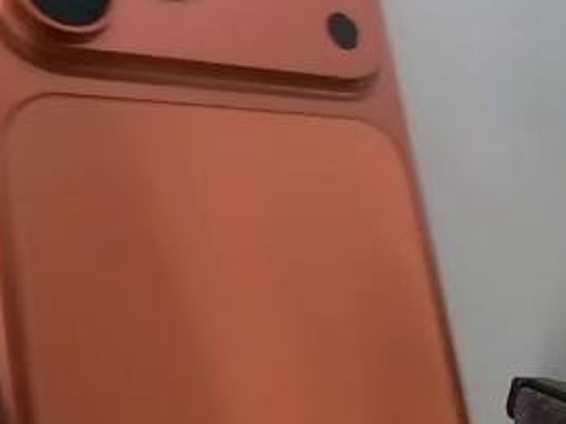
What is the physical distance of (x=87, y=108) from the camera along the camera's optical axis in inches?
4.37

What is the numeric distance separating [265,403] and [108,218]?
33 millimetres

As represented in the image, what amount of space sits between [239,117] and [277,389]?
0.041 m

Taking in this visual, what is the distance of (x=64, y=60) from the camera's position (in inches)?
4.35

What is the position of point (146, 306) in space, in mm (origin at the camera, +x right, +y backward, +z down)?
(-18, -107, 12)

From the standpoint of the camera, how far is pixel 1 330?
0.096 m

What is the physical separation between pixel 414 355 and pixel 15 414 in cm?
6.6

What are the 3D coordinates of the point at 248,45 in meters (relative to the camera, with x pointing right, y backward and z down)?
(-0.006, -0.130, -0.025)

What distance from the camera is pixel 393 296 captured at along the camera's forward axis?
0.444 ft

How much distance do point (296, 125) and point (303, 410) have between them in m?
0.045

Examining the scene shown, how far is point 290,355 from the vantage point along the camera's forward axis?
0.119 metres

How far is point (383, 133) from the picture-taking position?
146 mm

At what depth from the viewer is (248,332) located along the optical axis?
11.6cm

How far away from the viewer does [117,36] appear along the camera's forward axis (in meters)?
0.115

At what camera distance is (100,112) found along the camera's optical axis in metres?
0.112

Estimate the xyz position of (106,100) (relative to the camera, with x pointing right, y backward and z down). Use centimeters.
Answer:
(-2.4, -11.3, -1.5)
